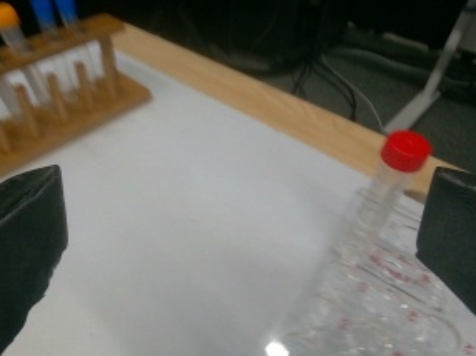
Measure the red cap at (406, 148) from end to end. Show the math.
Physical span ≈ 2.0 cm
Endpoints: (397, 168), (414, 134)
Span in pixels = √((414 − 397)² + (168 − 134)²) = 38 px
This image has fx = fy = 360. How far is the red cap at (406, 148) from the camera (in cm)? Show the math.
Depth = focal length × physical span ÷ span in pixels = 360 × 2.0 ÷ 38 = 18.9 cm
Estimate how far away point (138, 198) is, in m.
0.318
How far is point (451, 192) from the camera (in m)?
0.076
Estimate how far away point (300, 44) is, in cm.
162.3
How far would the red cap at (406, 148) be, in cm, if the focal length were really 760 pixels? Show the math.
Depth = focal length × physical span ÷ span in pixels = 760 × 2.0 ÷ 38 = 40.0 cm
